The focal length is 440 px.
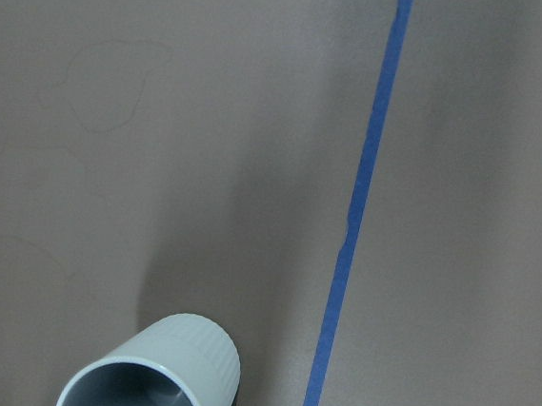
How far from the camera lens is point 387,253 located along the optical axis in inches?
11.85

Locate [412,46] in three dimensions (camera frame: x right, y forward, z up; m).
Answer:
(0.096, 0.298, 0.106)

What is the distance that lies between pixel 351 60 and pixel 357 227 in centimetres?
11.5

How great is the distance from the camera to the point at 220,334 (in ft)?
0.99

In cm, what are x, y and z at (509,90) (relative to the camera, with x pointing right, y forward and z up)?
(15.7, 29.1, 7.4)

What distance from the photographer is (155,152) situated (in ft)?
1.05

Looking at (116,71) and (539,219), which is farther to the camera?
(116,71)

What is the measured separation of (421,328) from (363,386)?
5.6cm

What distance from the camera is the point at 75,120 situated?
0.33 m

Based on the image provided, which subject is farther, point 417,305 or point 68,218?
point 68,218

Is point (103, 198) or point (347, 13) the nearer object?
point (347, 13)

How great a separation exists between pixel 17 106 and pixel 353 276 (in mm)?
280

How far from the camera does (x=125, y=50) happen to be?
0.32 metres

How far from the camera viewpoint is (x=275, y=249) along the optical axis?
1.016 feet

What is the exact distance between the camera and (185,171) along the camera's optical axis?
31.8 centimetres

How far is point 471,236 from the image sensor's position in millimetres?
294

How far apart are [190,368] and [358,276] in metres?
0.13

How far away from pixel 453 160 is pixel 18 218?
31.8cm

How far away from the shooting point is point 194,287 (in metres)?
0.32

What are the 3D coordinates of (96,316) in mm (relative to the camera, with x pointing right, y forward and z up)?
(-129, 324, -84)

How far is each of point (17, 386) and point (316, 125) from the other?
297 mm
